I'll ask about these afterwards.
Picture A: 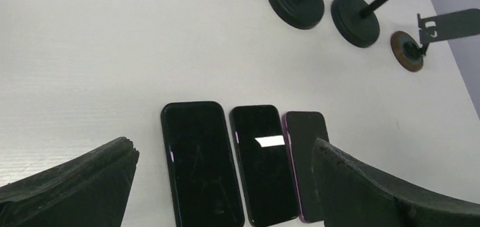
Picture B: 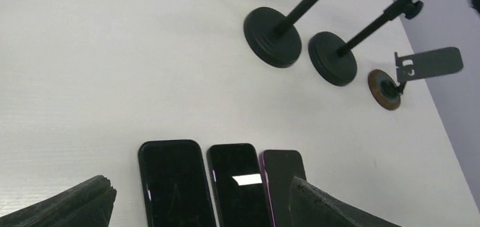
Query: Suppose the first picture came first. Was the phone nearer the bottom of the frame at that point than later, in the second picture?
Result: No
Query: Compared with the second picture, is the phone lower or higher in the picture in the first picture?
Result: Higher
